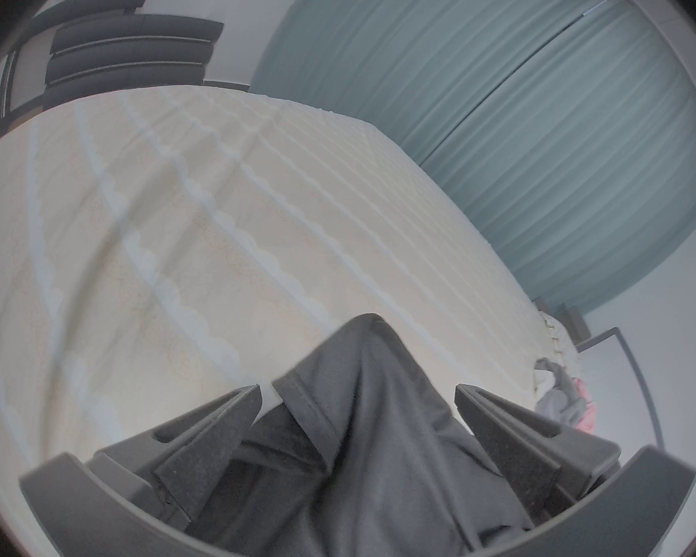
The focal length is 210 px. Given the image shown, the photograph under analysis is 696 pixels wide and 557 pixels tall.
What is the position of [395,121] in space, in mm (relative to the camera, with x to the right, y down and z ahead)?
(291, -1011, 1149)

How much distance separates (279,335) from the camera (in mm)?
144

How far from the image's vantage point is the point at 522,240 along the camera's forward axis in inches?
44.28

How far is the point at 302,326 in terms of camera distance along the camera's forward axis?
0.158 meters

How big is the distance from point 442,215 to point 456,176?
78.0cm

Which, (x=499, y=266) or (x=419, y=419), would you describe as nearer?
(x=419, y=419)

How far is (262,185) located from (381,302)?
0.189 m

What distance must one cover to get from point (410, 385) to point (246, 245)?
0.183 m

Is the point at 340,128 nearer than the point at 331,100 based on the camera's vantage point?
Yes

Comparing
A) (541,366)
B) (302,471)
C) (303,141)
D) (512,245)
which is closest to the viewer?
(302,471)

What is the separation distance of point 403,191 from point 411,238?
22.0 centimetres

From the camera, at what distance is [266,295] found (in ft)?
0.511

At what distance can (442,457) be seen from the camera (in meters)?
0.133

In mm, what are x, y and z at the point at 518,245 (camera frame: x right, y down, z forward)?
(1137, -236, 1150)

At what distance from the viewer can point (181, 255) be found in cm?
13.1

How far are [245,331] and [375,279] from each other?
0.151 m

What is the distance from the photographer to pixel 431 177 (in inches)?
48.45

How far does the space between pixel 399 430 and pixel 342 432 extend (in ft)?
0.200

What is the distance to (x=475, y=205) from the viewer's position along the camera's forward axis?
1.183m

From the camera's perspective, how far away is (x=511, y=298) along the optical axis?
2.127 ft

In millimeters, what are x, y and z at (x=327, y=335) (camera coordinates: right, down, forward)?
(-17, 46, 166)

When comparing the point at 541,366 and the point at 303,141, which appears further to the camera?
the point at 541,366

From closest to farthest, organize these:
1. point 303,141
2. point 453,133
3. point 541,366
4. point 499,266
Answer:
point 303,141 → point 541,366 → point 499,266 → point 453,133
